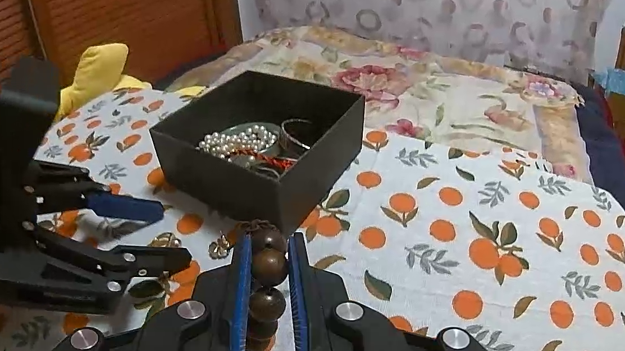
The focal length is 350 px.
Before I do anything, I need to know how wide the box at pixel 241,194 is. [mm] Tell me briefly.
Looks like 150 mm.
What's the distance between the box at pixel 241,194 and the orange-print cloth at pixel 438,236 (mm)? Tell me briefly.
It comes to 141 mm.
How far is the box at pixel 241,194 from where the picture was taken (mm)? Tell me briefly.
Depth: 229 mm.
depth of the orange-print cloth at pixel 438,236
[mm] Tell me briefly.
Depth: 219 mm.
